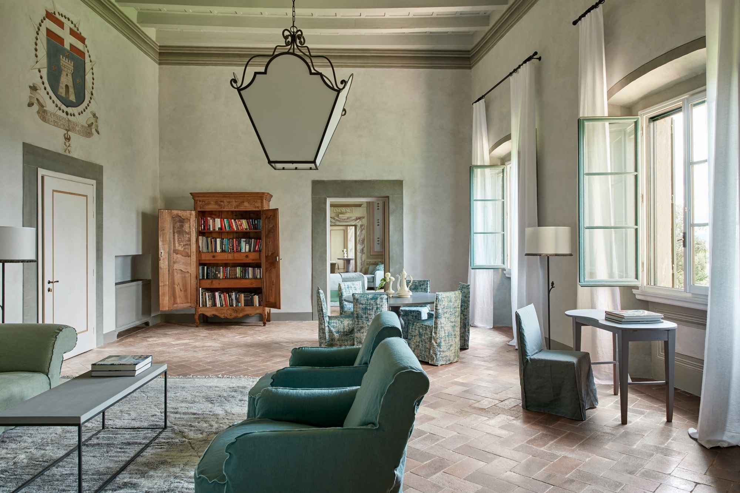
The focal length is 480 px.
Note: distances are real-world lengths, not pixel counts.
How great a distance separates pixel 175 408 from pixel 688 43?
4.98 m

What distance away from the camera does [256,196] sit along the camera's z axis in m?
8.03

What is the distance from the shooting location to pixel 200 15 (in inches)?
301

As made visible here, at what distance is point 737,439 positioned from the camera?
9.73ft

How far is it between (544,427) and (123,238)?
6385 millimetres

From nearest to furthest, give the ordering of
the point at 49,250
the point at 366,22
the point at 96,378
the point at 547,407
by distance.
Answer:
the point at 96,378, the point at 547,407, the point at 49,250, the point at 366,22

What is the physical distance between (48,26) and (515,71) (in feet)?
18.7

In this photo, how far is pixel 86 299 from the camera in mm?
6242

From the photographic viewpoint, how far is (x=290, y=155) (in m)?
2.35

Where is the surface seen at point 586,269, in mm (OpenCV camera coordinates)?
(2044, 213, 4516)

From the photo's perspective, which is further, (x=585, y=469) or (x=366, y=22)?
(x=366, y=22)

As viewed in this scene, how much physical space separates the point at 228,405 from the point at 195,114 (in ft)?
20.1

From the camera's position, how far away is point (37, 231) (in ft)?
17.4

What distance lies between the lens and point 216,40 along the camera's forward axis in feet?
27.3

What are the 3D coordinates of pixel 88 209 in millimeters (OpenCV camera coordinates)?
(-3674, -489, 6258)

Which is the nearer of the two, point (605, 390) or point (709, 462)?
point (709, 462)

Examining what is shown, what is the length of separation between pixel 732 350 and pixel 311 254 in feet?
21.3

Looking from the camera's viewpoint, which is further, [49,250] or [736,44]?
[49,250]

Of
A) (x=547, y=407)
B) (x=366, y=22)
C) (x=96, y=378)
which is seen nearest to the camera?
(x=96, y=378)

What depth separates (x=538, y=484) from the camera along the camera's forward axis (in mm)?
2600

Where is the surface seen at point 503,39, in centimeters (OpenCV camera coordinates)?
(199, -310, 718)

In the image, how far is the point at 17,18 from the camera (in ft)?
16.3

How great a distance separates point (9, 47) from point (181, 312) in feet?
15.7
